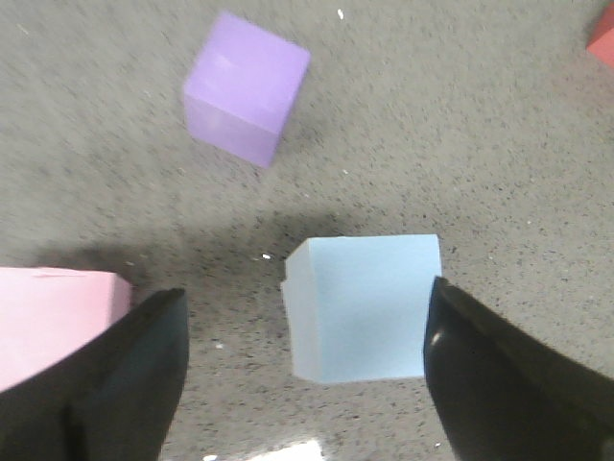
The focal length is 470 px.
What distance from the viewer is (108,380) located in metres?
0.075

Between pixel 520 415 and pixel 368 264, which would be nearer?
pixel 520 415

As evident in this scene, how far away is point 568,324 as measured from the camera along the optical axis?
0.347 meters

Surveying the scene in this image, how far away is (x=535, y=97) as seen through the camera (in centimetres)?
39.6

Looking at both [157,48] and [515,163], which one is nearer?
[157,48]

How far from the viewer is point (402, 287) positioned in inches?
7.86

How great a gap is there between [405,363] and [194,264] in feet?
0.531

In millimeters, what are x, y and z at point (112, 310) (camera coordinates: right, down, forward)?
(-98, 51, 237)

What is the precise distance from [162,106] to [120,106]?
0.090 feet

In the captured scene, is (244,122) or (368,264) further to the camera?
(244,122)

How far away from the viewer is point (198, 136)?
0.323 m

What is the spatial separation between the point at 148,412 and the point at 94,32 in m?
0.314

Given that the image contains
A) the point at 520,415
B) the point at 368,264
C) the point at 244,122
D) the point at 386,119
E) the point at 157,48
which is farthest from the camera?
the point at 386,119

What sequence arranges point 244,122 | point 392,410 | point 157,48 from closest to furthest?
1. point 244,122
2. point 392,410
3. point 157,48

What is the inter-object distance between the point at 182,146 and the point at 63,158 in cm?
7.4

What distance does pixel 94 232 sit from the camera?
0.975 feet

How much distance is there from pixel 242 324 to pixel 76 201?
131mm

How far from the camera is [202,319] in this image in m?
0.297

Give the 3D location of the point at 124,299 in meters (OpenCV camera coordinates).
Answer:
(-0.104, 0.051, 0.267)

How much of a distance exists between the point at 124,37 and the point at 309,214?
0.180 metres

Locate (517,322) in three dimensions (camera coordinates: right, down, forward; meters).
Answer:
(0.150, 0.081, 0.340)

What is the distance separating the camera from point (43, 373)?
2.92 inches

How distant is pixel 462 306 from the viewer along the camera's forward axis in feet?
0.323
